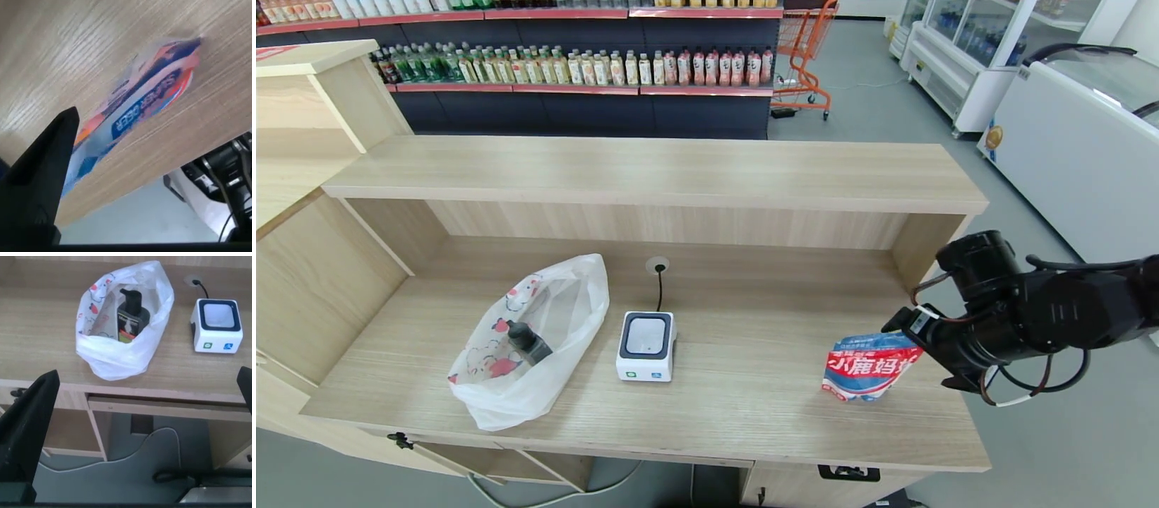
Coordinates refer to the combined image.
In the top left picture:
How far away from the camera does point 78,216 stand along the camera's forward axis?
432 millimetres

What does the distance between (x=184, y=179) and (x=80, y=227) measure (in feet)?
3.685

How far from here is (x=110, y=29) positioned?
0.828 ft

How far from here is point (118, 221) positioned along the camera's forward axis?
157.9 centimetres

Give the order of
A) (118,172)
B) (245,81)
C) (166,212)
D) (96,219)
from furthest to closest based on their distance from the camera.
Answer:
(96,219) → (166,212) → (118,172) → (245,81)

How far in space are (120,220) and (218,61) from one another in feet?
4.996

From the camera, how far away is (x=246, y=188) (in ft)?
2.672

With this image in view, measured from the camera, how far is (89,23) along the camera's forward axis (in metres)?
0.258

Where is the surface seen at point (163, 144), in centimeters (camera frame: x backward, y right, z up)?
(-29.8, 5.0, -2.3)

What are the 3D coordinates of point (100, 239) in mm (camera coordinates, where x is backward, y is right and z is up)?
(-1720, -185, -847)

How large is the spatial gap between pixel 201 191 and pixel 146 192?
469 mm

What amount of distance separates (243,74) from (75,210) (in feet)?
1.184

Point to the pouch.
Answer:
(135, 111)

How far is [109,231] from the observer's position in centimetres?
166.1

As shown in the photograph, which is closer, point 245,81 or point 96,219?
point 245,81

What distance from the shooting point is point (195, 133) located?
0.276 meters

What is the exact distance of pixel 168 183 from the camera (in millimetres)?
1038

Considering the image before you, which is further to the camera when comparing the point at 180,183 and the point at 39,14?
the point at 180,183
